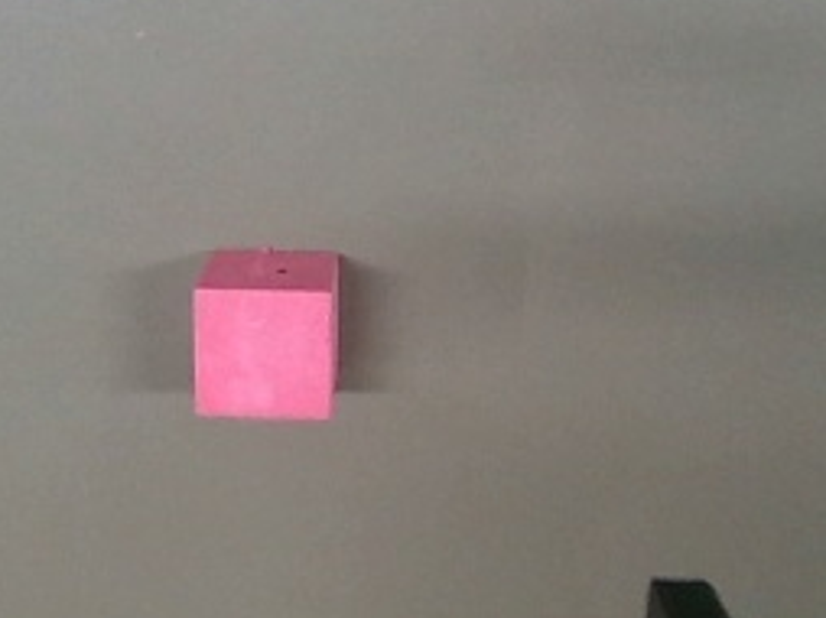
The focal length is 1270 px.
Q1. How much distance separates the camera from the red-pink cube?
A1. 0.543 m.

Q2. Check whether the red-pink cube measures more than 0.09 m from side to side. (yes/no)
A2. No.

